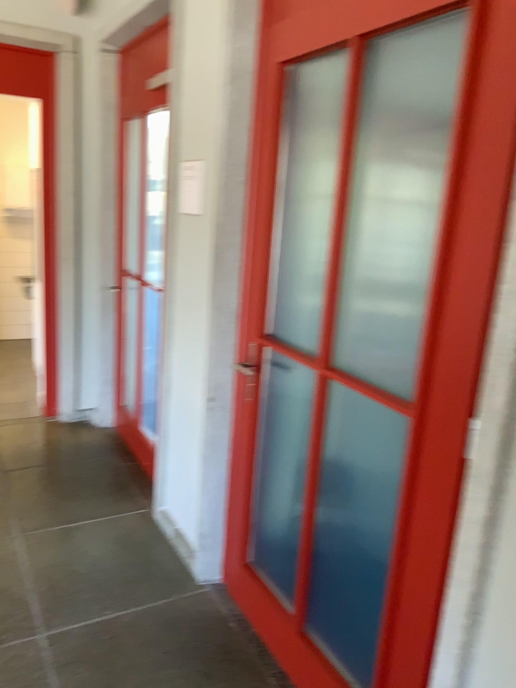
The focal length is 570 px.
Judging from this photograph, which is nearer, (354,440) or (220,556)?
(354,440)

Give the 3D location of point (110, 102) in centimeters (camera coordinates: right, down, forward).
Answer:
(-91, -145, 353)

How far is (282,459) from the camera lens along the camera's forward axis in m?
2.41

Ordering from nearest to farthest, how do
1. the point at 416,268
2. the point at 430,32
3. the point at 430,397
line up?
the point at 430,397, the point at 416,268, the point at 430,32

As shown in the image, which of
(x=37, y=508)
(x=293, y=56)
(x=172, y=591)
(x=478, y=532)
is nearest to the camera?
(x=478, y=532)

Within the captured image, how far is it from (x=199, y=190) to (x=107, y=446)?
194cm

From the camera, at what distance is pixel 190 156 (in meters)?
2.38

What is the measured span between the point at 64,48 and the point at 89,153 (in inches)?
24.3

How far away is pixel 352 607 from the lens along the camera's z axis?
5.40 feet

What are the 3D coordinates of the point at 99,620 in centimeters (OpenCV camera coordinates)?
(-58, 105, 211)

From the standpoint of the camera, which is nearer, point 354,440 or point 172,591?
point 354,440

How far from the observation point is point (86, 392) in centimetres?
407

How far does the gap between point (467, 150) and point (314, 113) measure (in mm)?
1037

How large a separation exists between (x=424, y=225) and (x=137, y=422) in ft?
8.60

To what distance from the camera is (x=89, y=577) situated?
7.68ft

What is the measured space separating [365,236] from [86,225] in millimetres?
2681

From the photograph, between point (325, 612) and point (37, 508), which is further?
point (37, 508)

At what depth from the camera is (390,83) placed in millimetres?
2473

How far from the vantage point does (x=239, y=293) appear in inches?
82.0

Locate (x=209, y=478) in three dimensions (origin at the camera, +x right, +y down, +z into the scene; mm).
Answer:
(-192, 577, 2320)

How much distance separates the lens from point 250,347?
207 cm

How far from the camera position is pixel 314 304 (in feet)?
7.07

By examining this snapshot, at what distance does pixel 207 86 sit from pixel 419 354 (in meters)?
1.45
